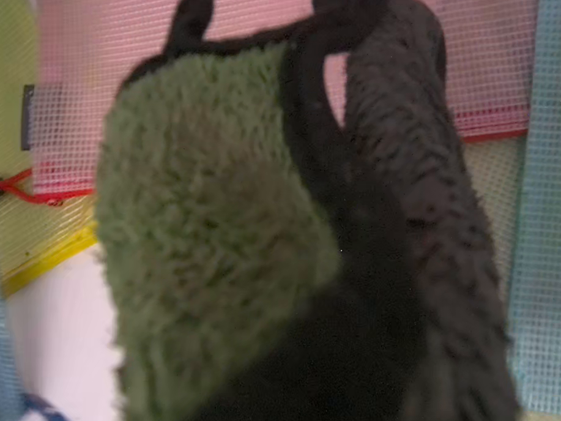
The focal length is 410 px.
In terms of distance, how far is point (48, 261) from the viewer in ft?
0.76

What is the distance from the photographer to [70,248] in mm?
228

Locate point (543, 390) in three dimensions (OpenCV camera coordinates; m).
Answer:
(0.120, 0.076, 0.176)

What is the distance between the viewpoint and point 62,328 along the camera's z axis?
0.23m

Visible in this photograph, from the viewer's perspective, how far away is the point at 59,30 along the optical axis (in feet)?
0.79

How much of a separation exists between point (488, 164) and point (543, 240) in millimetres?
41

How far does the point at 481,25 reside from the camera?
191 millimetres

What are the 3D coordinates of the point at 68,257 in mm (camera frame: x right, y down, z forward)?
(-111, 24, 229)

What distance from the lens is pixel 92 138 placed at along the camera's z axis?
231 mm

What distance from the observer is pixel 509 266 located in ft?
0.60

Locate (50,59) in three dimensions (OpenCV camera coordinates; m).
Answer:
(-0.126, -0.078, 0.241)

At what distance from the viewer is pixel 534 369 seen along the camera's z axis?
0.581 ft

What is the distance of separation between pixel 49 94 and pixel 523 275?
260 millimetres

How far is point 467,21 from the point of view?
0.19 meters
